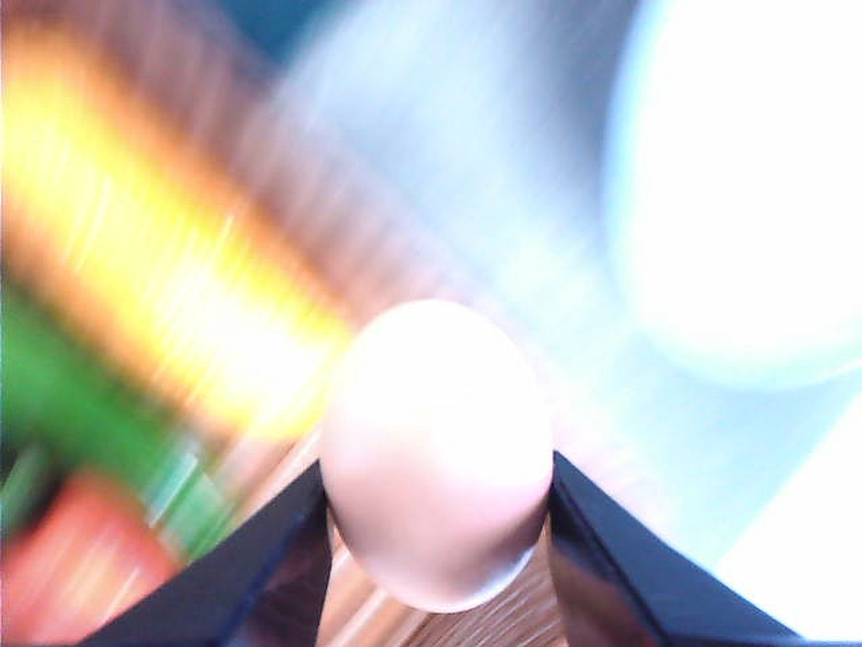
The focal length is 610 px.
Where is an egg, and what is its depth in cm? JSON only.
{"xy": [439, 450], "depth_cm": 9.5}
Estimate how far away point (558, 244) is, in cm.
27.0
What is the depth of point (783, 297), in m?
0.29
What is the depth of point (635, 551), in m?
0.09
